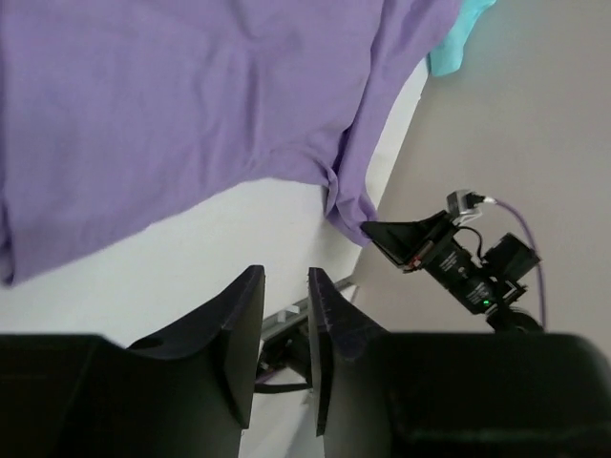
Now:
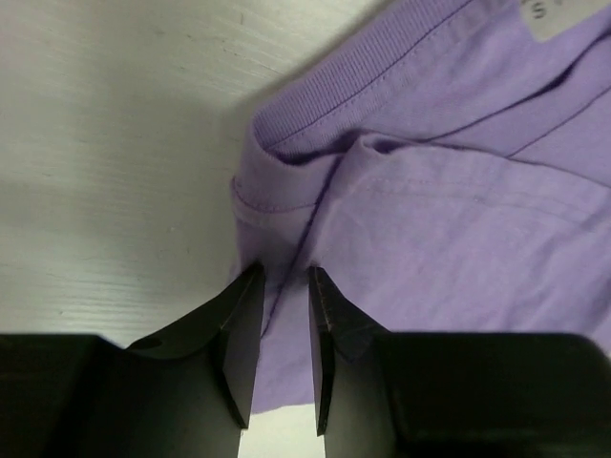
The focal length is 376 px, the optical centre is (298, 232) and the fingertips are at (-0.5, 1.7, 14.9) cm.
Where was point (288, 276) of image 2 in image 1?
out of view
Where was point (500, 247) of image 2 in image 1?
[165, 85]
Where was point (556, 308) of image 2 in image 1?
[228, 138]
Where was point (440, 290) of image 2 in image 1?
[140, 130]
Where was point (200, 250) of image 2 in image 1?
out of view
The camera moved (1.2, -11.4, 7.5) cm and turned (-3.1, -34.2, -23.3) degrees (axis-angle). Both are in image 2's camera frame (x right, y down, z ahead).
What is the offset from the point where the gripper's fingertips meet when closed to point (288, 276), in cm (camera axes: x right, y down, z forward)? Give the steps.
Same point in image 1: out of view, so can't triangulate
Estimated depth ≈ 15.2 cm
Right of the camera = (x - centre x) * depth / focal length = (288 - 298) * 15.2 / 376 = -0.4 cm
Down from the camera = (y - centre y) * depth / focal length = (276 - 232) * 15.2 / 376 = 1.8 cm
Offset = (right, down, depth) - fingertips = (-0.4, 1.8, 15.2) - (-0.5, 1.7, 14.9) = (0.1, 0.1, 0.3) cm
Between the fingers? yes
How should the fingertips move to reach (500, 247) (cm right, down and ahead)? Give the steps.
Same point in image 1: (165, 85)
Lens distortion: small
Without the rotation = (165, 85) rotated by (3.1, 34.2, 23.3) degrees = (468, 62)
Parallax in y = 62 - 247 = -185 px
Pixels from centre = 62 - 232 = -170 px
Depth = (focal length * move down - pixels from centre * move ahead) / parallax = (376 * (-11.4) - (-170) * 7.5) / (-185) = (-4286.4 - (-1275)) / (-185) = -3011.4 / (-185) = 16.3 cm
Right of the camera ≈ 8.9 cm
Down from the camera ≈ 0.7 cm
Offset = (right, down, depth) - fingertips = (8.9, 0.7, 16.3) - (-0.5, 1.7, 14.9) = (9.4, -1.0, 1.4) cm
Between the fingers? no
